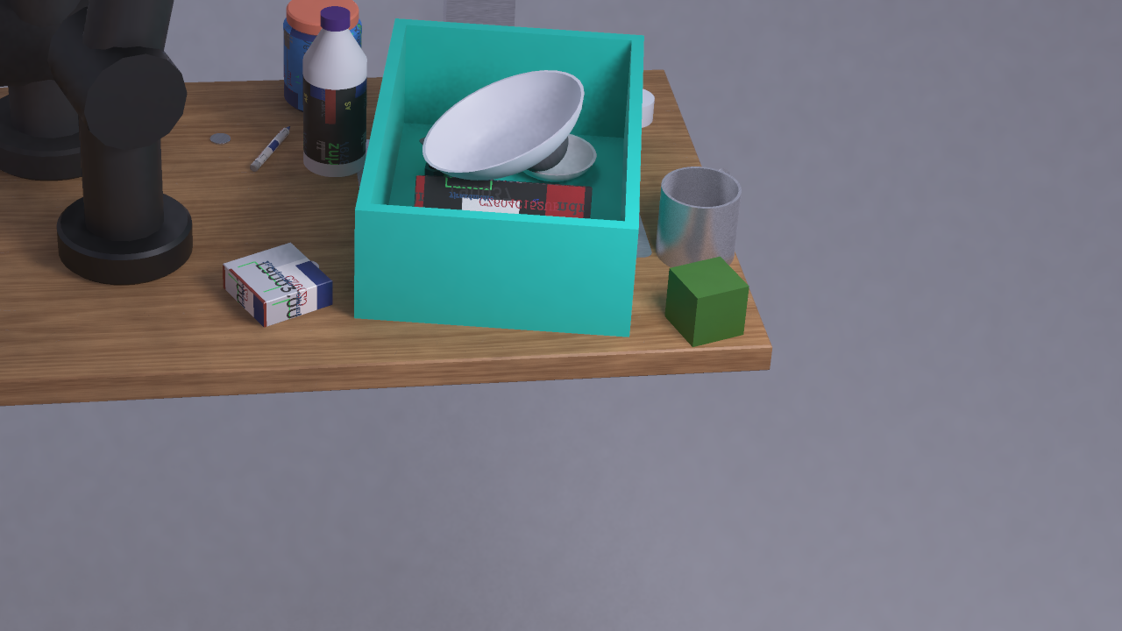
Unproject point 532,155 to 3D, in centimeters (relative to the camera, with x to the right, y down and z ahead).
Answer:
(-2.7, -15.0, 231.8)

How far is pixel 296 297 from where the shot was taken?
2304mm

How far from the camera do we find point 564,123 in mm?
2396

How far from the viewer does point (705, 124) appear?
4462mm

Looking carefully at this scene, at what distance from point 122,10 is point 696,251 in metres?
0.597

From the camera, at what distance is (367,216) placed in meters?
2.256

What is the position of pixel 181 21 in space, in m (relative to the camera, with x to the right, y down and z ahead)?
(-0.721, -0.558, 4.679)

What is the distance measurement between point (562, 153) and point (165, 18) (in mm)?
453

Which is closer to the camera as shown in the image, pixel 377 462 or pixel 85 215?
pixel 85 215

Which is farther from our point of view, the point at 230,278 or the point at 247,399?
the point at 247,399

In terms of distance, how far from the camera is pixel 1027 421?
376.2 centimetres

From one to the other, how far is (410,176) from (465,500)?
3.530 feet

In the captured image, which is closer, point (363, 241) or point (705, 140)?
point (363, 241)

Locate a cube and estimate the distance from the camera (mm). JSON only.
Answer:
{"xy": [706, 301], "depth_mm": 2288}

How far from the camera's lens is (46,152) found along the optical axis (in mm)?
2472

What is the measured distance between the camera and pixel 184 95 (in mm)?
2268

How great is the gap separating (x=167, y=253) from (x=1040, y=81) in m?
2.681

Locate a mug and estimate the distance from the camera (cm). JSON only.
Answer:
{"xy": [698, 216], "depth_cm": 237.9}

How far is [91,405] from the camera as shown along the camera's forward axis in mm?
3666
